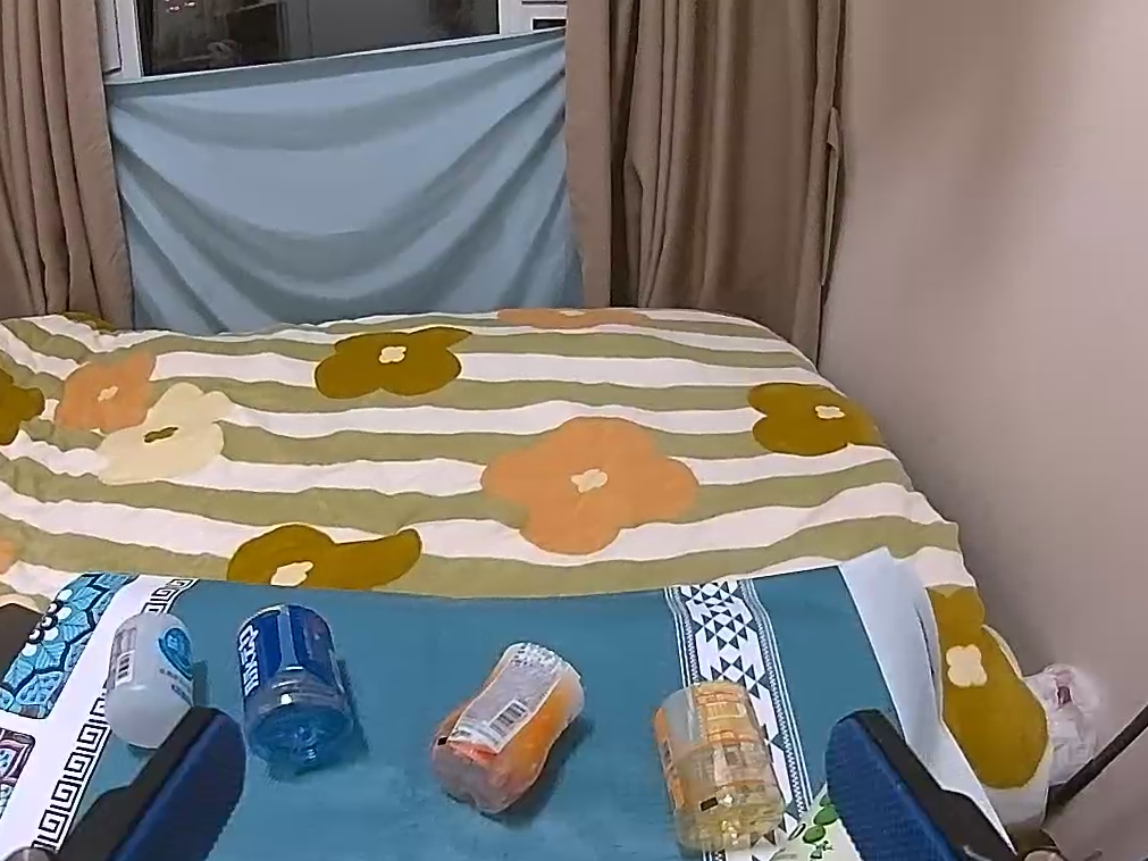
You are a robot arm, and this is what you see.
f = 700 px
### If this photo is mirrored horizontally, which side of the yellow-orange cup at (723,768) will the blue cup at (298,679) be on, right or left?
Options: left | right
right

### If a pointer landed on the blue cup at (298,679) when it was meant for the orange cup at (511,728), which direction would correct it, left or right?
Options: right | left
right

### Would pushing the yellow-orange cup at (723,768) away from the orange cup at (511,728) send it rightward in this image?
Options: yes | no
yes

